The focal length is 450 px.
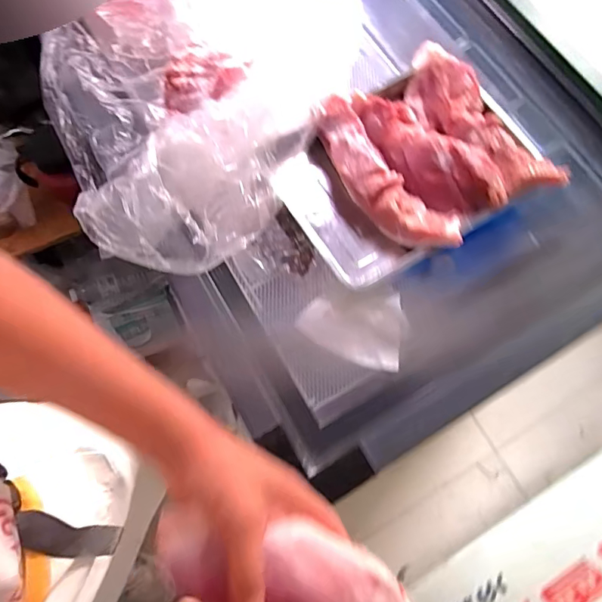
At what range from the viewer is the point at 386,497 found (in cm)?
140.6

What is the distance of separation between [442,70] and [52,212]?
0.868m

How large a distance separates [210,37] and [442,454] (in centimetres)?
130.7

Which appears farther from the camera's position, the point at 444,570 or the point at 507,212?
the point at 444,570

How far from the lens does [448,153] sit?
2.173 ft

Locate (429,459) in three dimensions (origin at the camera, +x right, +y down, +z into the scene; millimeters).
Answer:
(412, 509, 1440)

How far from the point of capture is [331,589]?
322mm

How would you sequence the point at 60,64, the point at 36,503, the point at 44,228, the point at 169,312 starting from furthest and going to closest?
the point at 169,312 > the point at 44,228 > the point at 60,64 > the point at 36,503

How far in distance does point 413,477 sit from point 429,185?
106.4 cm

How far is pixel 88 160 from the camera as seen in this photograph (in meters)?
0.725

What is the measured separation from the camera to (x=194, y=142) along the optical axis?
1.849ft

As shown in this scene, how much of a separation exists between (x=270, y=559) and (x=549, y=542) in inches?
40.01

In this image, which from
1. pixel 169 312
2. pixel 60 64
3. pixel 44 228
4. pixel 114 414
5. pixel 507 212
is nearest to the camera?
pixel 114 414

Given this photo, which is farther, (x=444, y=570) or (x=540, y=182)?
(x=444, y=570)

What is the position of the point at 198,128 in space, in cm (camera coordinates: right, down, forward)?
(-13.0, -21.8, 56.7)

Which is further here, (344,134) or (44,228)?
(44,228)

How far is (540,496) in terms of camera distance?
1.316 meters

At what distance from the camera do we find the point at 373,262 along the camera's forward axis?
670mm

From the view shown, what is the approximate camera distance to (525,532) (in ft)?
3.821

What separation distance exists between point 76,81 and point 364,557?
76.8 cm

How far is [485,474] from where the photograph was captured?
1.383 meters

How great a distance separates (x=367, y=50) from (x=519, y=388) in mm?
1124

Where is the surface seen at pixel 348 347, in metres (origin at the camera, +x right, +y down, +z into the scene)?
(0.067, 0.066, 0.631)
